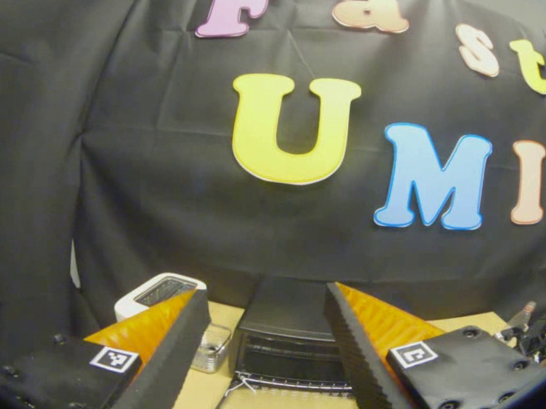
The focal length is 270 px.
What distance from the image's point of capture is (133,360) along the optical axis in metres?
0.071

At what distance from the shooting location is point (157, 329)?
0.104 meters

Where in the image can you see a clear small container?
(211, 348)

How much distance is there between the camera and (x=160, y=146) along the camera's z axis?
71.0cm

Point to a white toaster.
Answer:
(156, 291)

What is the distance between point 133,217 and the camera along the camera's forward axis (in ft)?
2.512

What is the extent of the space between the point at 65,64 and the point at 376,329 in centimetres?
96.2

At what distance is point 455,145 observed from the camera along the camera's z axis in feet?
2.034

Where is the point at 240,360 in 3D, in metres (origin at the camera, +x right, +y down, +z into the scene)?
(-0.056, 0.343, 0.424)

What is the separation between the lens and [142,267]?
0.812m

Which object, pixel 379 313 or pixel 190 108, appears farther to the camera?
pixel 190 108

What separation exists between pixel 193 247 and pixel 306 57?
0.717m

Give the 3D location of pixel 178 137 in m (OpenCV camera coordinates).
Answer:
(-0.272, -0.213, 0.704)

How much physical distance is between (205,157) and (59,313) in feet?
2.688

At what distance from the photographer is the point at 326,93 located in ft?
2.107

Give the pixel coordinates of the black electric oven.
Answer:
(287, 345)

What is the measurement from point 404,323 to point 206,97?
763mm

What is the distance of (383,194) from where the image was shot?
2.164 ft

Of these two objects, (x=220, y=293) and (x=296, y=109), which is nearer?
(x=296, y=109)

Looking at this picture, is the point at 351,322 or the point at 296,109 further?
the point at 296,109
